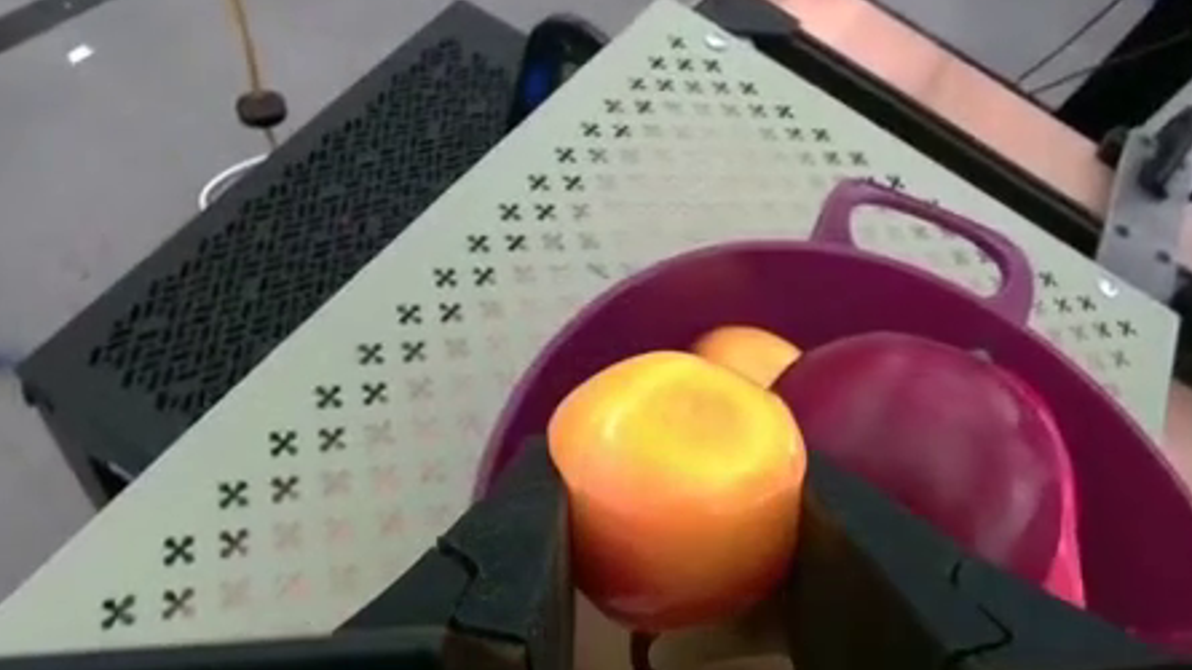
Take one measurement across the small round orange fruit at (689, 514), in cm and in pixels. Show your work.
Actual span ≈ 3.0 cm
Edge pixels: (657, 351), (710, 620)
Span in the image = √((710 - 657)² + (620 - 351)²) = 274 px
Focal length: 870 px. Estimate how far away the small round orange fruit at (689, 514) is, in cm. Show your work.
Depth = focal length × actual span / span in the image = 870 × 3.0 / 274 = 9.5 cm
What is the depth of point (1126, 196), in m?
0.568
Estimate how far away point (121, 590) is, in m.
0.170
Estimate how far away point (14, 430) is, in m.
1.104
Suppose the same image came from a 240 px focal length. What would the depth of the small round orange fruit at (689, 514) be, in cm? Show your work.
Depth = focal length × actual span / span in the image = 240 × 3.0 / 274 = 2.6 cm
